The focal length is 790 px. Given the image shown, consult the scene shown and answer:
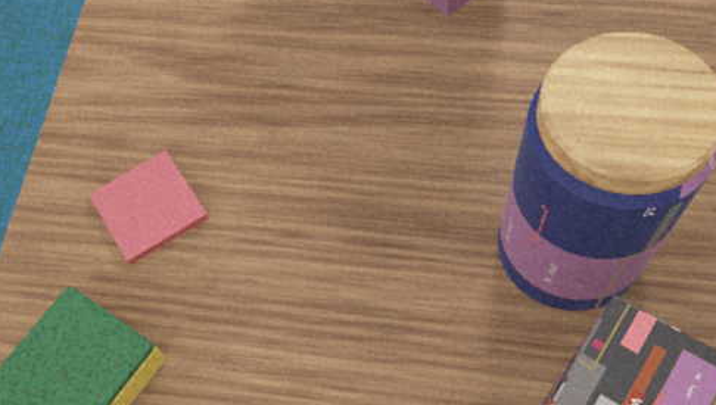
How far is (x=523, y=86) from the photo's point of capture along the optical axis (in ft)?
1.737

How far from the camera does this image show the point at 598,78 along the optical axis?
347mm

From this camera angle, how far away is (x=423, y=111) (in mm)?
525

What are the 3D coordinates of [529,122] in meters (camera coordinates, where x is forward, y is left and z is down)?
(0.361, -0.077, -0.035)

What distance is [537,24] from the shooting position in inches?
21.77

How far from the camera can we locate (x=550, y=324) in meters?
0.451

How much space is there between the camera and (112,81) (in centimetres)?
55.1

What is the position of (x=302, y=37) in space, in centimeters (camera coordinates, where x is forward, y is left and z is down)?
(56.0, 3.9, -11.6)

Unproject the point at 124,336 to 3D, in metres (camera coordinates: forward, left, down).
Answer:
(0.430, 0.131, 0.075)

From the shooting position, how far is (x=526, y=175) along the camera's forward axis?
1.226ft

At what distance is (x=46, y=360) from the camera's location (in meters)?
0.426

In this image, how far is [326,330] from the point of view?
45.6cm
